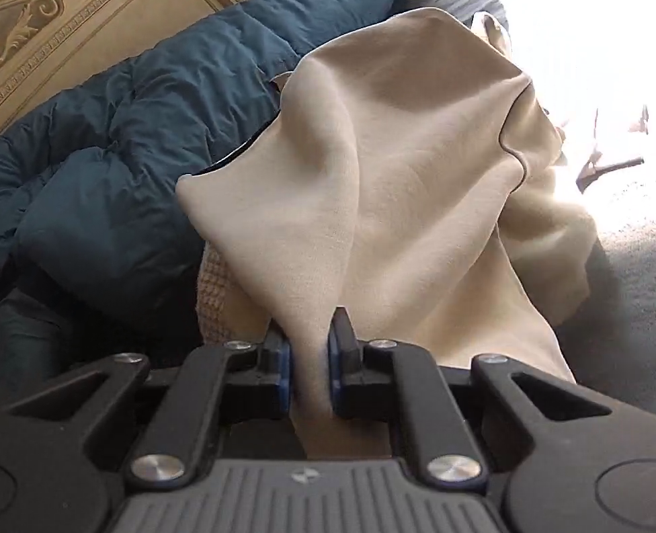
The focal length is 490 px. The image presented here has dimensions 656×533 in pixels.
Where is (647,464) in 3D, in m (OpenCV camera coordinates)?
(0.044, 0.029, 0.056)

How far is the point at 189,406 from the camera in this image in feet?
0.244

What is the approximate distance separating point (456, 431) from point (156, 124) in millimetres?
809

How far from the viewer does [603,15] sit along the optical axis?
0.565 metres

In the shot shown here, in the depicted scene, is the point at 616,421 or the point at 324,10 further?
the point at 324,10

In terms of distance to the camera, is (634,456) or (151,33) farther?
(151,33)

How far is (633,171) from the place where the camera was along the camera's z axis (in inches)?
16.35

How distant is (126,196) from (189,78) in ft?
0.914

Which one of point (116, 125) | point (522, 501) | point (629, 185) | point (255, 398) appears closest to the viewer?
point (522, 501)

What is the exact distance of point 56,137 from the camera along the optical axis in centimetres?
86.4

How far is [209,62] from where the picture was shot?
0.863 meters

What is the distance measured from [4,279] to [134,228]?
0.878 feet

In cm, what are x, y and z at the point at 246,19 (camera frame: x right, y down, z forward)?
(-17.3, -52.8, 97.5)

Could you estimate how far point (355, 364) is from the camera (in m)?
0.101

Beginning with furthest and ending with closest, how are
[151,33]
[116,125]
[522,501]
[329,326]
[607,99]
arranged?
1. [151,33]
2. [116,125]
3. [607,99]
4. [329,326]
5. [522,501]

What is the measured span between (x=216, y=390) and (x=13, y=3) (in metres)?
1.376

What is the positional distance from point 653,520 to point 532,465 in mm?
19

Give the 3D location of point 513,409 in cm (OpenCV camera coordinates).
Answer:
(2.9, 2.3, 7.4)

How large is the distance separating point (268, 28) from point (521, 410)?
3.259 feet

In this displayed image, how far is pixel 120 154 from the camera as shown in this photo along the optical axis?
2.532 ft

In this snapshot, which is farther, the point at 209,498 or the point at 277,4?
the point at 277,4

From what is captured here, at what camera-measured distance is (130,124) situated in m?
0.795

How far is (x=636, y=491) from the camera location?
5.1 cm
